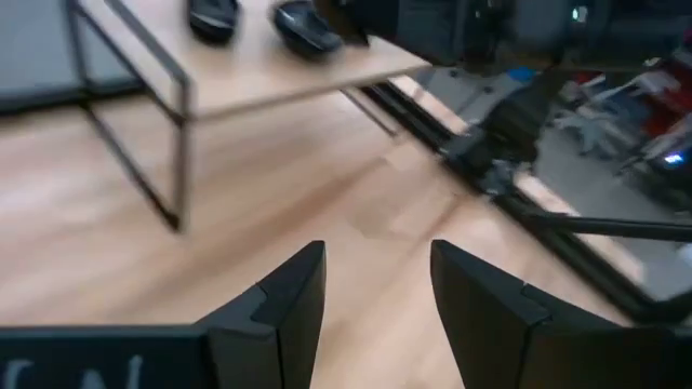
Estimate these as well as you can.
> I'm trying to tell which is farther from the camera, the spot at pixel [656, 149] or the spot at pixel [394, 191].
spot at pixel [656, 149]
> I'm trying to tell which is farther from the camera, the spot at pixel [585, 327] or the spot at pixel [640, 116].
spot at pixel [640, 116]
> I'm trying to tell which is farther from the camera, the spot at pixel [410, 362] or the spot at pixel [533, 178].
spot at pixel [533, 178]
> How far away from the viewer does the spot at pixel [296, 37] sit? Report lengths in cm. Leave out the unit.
35.6
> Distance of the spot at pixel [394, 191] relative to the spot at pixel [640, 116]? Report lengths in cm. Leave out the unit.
398.6
